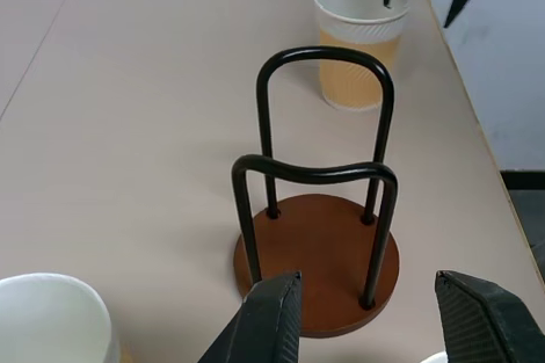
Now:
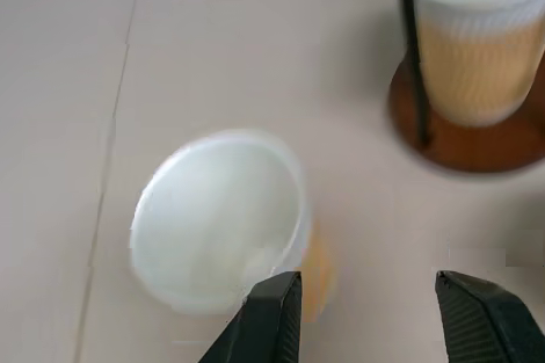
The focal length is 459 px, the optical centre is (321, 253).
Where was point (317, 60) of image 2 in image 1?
[176, 206]
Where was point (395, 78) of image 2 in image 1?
[243, 235]
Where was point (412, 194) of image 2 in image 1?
hidden
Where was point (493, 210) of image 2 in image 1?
out of view
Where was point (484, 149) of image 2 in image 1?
[308, 311]
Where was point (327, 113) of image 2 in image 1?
[176, 256]
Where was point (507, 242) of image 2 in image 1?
out of view
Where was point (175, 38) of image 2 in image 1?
[43, 157]
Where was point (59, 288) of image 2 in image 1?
out of view
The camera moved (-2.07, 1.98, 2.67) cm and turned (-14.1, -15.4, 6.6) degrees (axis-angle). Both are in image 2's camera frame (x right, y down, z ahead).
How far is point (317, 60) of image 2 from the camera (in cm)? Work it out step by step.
Match in image 1: (176, 206)
Lens distortion: small
Without the rotation = (176, 206) rotated by (14.1, 15.4, -6.6) degrees = (289, 102)
Parallax in y = 102 - 60 = 42 px
Pixels from centre = 102 - 253 = -151 px
Depth = (focal length × move down - pixels from centre × move ahead) / parallax = (459 × 1.98 - (-151) × 2.67) / 42 = (908.82 - (-403.17)) / 42 = 1311.99 / 42 = 31.2 cm
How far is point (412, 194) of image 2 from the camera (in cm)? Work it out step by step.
Match in image 1: hidden, so can't triangulate
Depth by eye ≈ 25.6 cm
